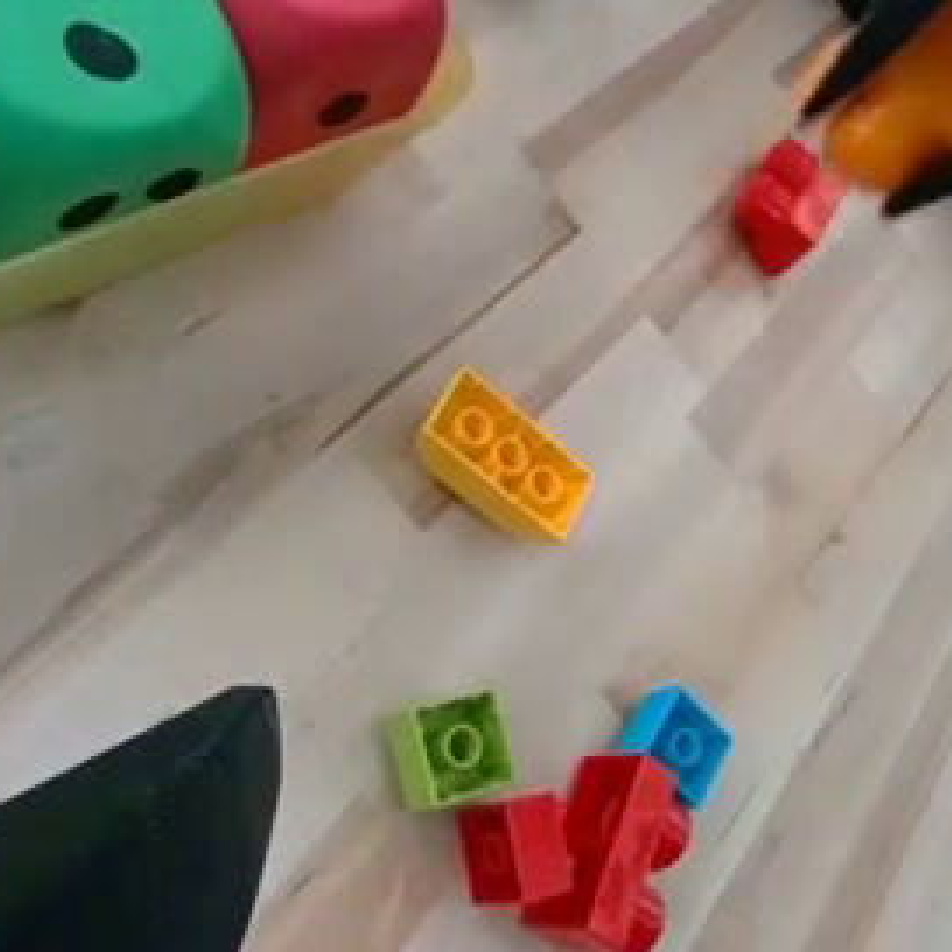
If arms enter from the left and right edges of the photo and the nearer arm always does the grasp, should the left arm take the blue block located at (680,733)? no
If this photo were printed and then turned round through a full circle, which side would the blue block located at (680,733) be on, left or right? right
